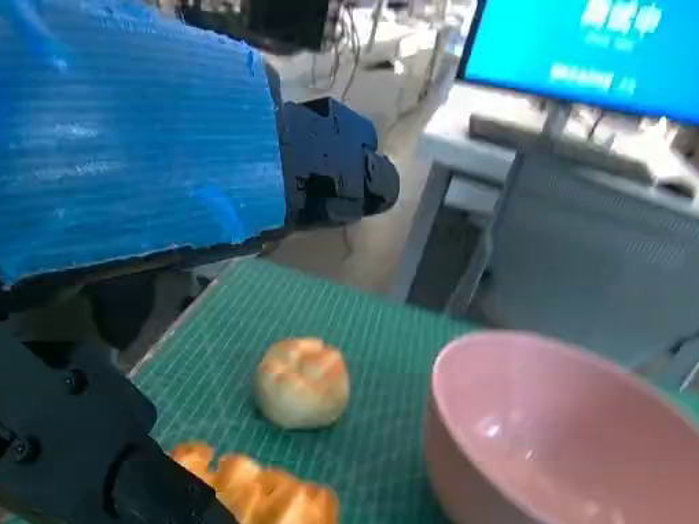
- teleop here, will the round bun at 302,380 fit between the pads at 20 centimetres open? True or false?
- True.
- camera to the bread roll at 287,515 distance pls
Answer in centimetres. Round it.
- That's 28 centimetres.
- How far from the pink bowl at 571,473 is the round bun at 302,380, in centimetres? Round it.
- It comes to 22 centimetres.
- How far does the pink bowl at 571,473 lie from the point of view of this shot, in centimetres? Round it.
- Around 40 centimetres.
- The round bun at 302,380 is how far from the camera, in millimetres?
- Its depth is about 394 millimetres.
